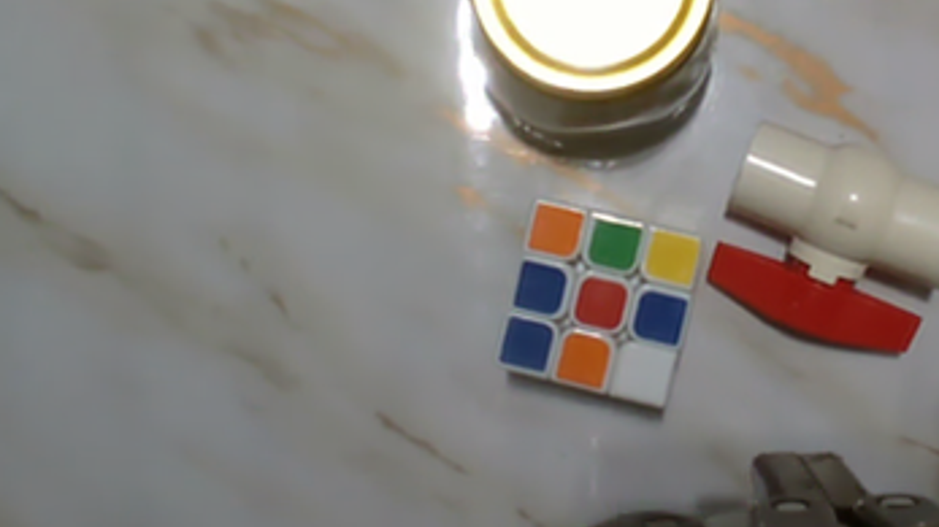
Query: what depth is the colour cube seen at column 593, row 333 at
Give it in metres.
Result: 0.376 metres
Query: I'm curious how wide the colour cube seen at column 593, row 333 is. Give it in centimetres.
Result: 5.4 centimetres
